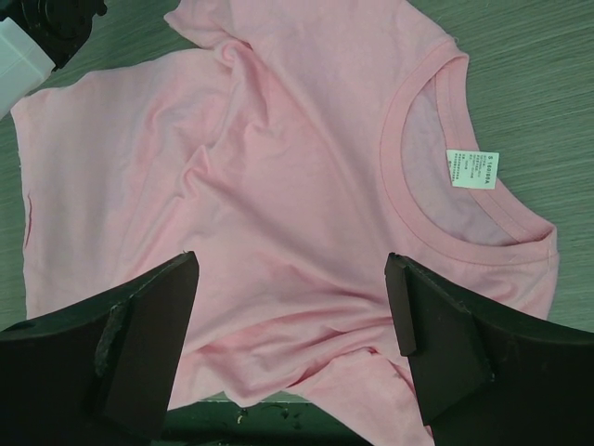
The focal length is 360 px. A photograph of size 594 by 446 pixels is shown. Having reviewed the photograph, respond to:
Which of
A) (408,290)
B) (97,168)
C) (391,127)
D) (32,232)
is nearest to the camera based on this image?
(408,290)

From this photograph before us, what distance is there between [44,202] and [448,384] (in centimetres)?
54.9

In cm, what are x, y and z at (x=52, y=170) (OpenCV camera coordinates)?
(-33.0, -7.0, 48.3)

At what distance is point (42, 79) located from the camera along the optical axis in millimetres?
311

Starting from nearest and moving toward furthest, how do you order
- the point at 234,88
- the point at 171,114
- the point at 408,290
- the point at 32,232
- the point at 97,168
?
1. the point at 408,290
2. the point at 234,88
3. the point at 171,114
4. the point at 97,168
5. the point at 32,232

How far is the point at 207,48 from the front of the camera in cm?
39.5

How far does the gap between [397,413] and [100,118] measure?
47.0cm

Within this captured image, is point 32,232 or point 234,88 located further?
point 32,232

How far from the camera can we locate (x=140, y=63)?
43.2 cm

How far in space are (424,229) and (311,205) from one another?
10.6 centimetres

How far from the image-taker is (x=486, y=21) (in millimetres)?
306

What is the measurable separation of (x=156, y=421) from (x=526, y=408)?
10.0 cm

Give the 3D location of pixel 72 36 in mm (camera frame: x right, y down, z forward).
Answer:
(-203, -167, 323)

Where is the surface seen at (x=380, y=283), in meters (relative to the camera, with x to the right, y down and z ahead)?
(0.074, 0.055, 0.324)

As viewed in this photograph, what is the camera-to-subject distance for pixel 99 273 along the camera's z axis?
43.8 centimetres

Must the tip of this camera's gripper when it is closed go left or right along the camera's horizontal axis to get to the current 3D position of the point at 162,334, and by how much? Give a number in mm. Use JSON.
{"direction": "left", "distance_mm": 40}

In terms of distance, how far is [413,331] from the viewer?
0.123m

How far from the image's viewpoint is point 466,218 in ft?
0.995

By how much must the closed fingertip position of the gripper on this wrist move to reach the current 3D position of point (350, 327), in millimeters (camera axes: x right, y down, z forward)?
(50, 77, 181)

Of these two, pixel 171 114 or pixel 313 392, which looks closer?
pixel 313 392

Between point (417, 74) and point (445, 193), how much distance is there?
0.361 ft

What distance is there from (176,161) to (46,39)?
155 millimetres

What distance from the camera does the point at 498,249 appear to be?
293 millimetres

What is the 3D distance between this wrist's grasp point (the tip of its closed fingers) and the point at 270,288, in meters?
0.219

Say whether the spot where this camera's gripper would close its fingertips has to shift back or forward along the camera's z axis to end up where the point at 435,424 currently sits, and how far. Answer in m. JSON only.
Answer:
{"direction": "back", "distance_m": 0.045}

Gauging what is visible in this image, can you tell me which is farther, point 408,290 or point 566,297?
point 566,297

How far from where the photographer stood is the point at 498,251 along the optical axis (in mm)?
293
